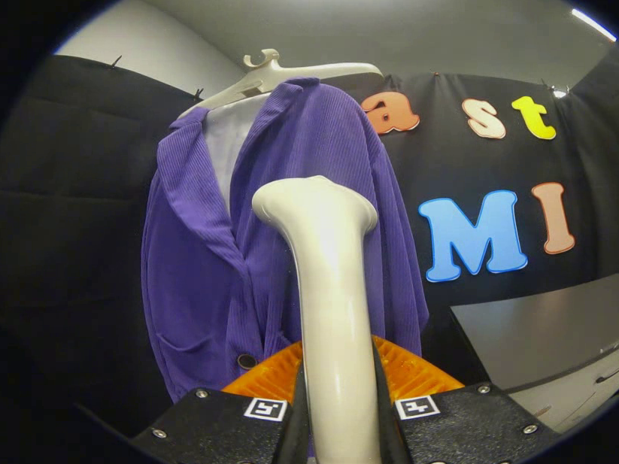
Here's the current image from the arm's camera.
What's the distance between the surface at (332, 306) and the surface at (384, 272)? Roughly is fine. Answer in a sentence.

The surface at (384, 272) lies at a distance from the surface at (332, 306) of about 13 cm.

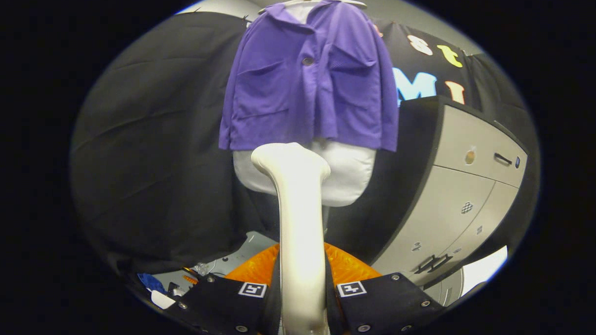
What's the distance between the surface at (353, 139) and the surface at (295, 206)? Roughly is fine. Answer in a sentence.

The surface at (295, 206) lies at a distance from the surface at (353, 139) of about 19 cm.

